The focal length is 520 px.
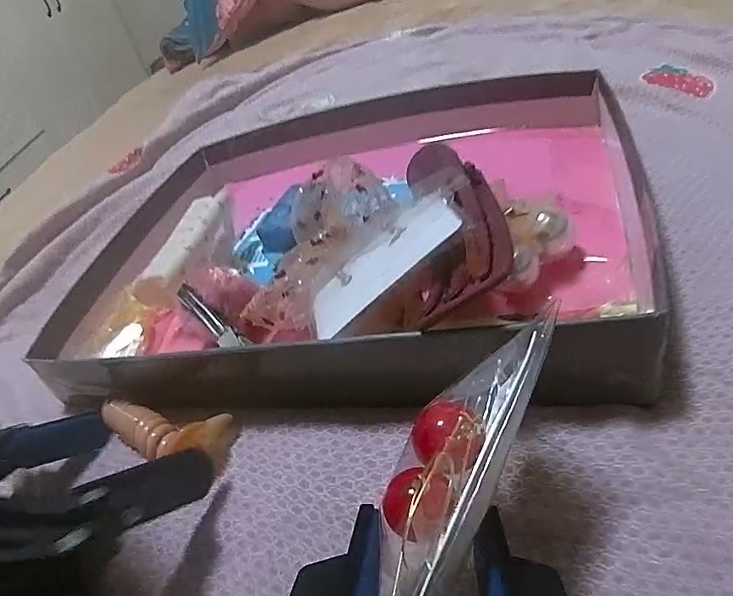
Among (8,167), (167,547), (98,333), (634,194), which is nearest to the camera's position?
(167,547)

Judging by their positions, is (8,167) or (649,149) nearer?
(649,149)

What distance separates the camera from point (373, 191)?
0.240 metres

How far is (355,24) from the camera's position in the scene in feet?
3.015

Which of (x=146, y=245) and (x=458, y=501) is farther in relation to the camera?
(x=146, y=245)

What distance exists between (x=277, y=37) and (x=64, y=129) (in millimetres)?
1676

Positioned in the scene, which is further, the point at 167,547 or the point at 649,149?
the point at 649,149

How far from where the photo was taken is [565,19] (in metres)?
0.508

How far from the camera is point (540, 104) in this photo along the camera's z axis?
1.003 ft

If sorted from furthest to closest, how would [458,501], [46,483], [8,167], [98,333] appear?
[8,167]
[98,333]
[46,483]
[458,501]

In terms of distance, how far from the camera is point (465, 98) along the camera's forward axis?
0.322 m

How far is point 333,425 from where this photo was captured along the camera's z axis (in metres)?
0.180

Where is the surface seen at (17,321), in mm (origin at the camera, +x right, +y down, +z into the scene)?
(-330, 5, 409)

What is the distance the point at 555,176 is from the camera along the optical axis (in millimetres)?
263

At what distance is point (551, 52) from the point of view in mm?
420

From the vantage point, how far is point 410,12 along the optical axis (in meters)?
0.846

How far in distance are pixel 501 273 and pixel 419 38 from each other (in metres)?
0.511

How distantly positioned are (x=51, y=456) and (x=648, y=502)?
0.804 ft

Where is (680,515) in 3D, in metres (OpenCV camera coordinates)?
(0.085, 0.057, 0.113)

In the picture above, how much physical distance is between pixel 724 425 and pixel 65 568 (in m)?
0.193

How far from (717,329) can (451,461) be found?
4.71 inches

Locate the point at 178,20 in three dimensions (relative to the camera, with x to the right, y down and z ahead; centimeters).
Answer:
(-102.0, -151.3, 236.4)

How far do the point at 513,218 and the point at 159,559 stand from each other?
187 mm
